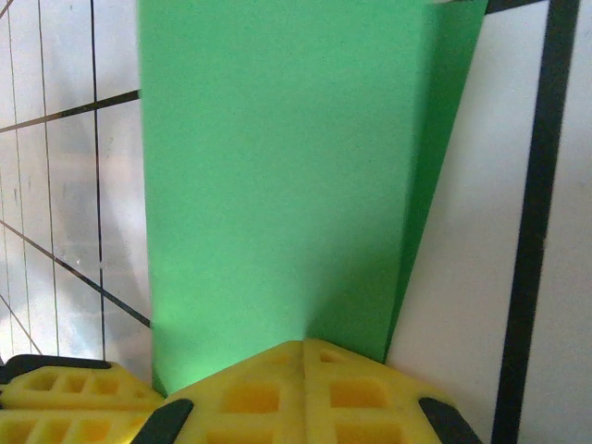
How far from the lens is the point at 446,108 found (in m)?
0.067

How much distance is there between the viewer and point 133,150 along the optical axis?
161 mm

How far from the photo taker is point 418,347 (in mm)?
75

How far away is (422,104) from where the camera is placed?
0.068 metres

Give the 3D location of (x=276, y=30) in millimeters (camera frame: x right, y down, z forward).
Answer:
(-5, -48, 90)

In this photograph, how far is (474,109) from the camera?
65 millimetres

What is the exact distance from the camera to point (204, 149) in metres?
0.118

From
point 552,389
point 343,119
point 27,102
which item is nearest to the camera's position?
point 552,389

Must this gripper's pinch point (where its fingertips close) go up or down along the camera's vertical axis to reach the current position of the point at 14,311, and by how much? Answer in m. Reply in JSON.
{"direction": "down", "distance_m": 0.062}

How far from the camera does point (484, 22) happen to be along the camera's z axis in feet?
0.205

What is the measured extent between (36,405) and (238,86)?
13.6 cm

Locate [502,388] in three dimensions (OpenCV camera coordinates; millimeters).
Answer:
(37, 29, 65)

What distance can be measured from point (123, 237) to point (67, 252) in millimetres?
99

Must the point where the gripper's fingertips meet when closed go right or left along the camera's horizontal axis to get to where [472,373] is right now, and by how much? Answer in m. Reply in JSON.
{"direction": "right", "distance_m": 0.031}

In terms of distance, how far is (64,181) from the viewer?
23.7 cm

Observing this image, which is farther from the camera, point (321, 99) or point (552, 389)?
point (321, 99)

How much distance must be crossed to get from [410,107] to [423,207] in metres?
0.019

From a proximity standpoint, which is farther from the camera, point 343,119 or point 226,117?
point 226,117

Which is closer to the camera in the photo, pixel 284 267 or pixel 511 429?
pixel 511 429

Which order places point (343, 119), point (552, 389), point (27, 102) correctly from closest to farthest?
point (552, 389) < point (343, 119) < point (27, 102)

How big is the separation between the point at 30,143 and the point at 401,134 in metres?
0.327

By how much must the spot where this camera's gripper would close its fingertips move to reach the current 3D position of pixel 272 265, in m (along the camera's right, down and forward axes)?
(-0.008, -0.024, 0.008)

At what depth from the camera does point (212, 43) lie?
109 millimetres

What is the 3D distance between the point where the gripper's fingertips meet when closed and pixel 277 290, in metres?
0.019

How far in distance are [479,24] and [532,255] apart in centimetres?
4.1

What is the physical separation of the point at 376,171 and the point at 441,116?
16 mm

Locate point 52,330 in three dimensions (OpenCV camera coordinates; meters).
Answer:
(-0.197, 0.085, 0.292)
